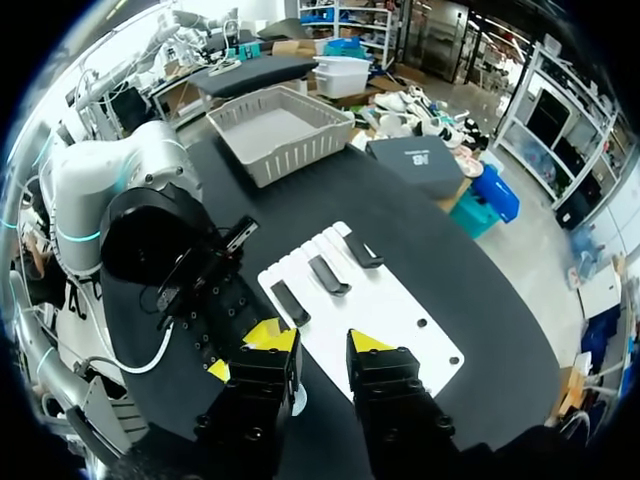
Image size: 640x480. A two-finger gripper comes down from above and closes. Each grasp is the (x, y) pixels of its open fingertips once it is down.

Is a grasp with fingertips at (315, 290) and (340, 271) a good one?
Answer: Yes

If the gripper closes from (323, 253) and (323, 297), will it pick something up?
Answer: No

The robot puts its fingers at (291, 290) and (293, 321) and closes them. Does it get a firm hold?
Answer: No

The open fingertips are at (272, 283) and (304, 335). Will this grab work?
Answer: Yes

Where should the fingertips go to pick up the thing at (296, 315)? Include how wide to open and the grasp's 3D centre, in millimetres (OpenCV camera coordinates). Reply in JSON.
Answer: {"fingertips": [[279, 315], [305, 296]], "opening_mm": 42, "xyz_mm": [-42, 72, 269]}

